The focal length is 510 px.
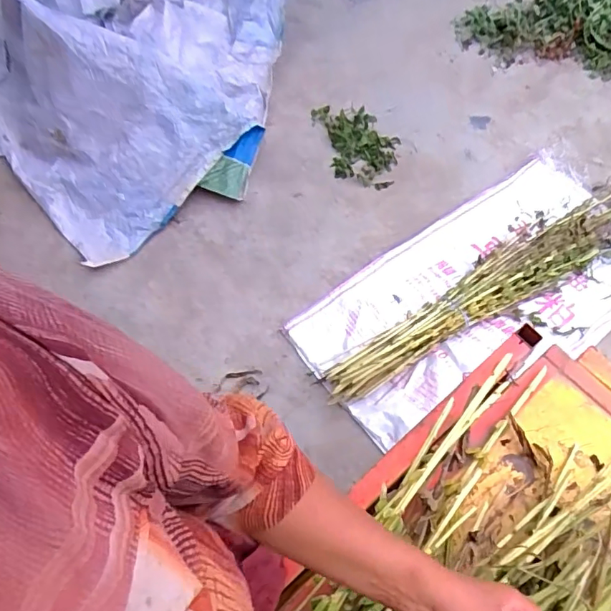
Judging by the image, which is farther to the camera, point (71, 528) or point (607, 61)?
point (607, 61)

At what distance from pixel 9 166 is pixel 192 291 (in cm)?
89.0

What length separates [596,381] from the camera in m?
0.750

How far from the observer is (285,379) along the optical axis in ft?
4.718

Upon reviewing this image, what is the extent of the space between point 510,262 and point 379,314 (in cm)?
40.4

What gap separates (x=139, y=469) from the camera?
24.8cm

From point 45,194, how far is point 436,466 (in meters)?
1.743

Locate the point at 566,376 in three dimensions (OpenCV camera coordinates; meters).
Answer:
(0.415, 0.112, 0.752)

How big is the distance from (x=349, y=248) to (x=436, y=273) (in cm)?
28.4

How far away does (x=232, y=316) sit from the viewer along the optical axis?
1.591 metres

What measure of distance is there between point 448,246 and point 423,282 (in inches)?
6.02

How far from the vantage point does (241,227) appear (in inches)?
67.02

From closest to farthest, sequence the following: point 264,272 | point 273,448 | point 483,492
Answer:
point 273,448, point 483,492, point 264,272

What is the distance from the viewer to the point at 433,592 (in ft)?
1.234

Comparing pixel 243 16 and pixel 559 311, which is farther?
pixel 243 16

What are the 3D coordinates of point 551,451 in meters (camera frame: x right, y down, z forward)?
(0.369, 0.218, 0.698)

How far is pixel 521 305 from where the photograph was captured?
1423mm

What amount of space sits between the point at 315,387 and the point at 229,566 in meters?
1.072

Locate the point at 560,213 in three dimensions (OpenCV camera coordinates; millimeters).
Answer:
(787, -283, 1515)

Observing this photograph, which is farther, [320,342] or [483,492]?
[320,342]

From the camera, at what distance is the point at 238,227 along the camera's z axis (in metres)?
1.707

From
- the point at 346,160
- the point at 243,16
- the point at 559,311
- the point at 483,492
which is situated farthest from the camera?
the point at 243,16

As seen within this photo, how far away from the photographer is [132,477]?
0.247m
